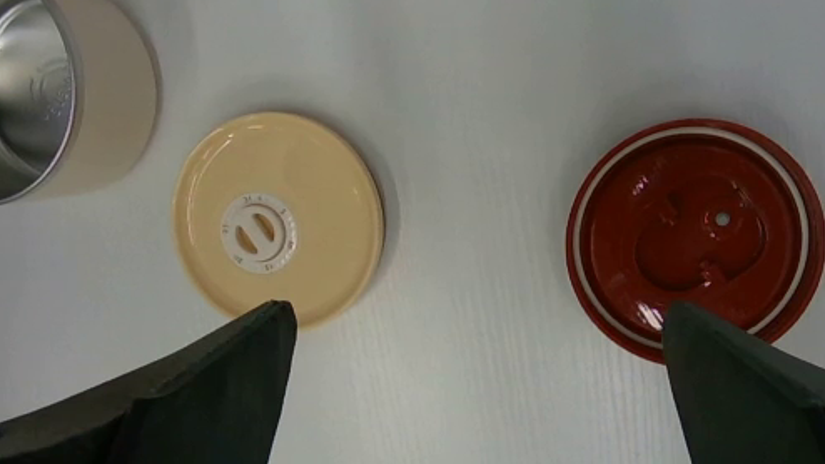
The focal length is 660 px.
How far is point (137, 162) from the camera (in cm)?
35.6
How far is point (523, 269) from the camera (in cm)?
33.2
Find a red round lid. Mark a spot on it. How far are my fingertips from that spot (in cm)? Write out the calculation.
Where the fingertips would meet: at (476, 319), depth ≈ 14.9 cm
Red round lid: at (698, 211), depth ≈ 30.9 cm
Ahead = object depth − fingertip depth = 30.9 − 14.9 = 16.0 cm
Right of the fingertips ≈ 10.3 cm
Down from the fingertips ≈ -3.0 cm
Distance = √(ahead² + right² + down²) = √(16.0² + 10.3² + (-3.0)²) = 19.3 cm
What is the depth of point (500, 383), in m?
0.342
